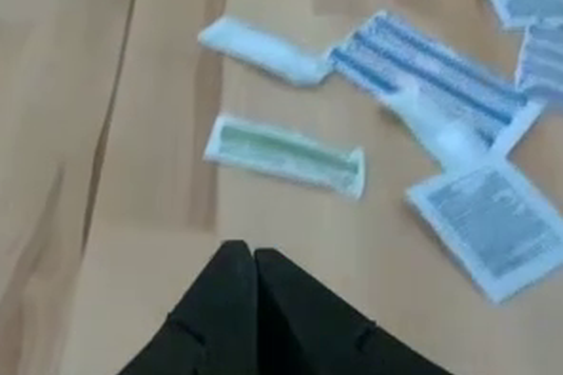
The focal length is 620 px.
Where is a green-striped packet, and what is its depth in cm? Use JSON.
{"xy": [267, 149], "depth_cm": 24.0}
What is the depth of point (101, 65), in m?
0.265
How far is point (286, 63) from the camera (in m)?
0.274
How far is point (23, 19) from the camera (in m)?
0.283
